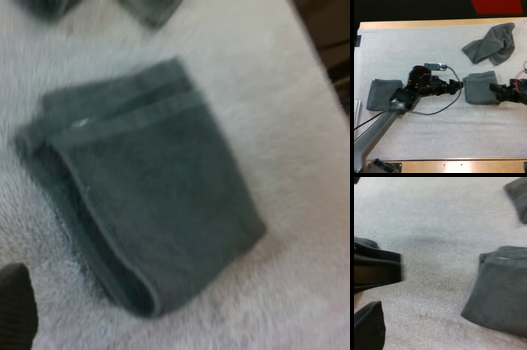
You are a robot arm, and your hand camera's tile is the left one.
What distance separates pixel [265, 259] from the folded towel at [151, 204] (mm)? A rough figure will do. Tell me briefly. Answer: Around 114 mm, point to point.
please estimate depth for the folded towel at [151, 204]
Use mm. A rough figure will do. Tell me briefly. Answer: Looks like 299 mm.
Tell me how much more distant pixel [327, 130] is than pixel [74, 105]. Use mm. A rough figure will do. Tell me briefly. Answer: 190 mm farther.
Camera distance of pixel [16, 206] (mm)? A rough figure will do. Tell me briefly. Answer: Roughly 245 mm from the viewpoint.
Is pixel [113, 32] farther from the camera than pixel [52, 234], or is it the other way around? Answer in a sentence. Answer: Pixel [113, 32], it's more distant.
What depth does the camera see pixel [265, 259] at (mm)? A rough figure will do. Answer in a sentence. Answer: That's 354 mm.
